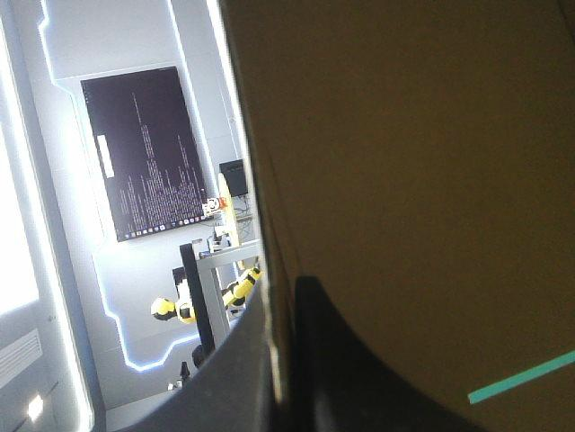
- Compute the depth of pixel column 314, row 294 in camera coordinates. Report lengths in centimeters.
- 10 centimeters.
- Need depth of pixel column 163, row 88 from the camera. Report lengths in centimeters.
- 333 centimeters.
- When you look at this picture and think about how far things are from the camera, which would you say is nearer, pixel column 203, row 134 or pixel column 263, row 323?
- Pixel column 263, row 323.
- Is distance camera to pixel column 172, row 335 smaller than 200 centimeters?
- No.
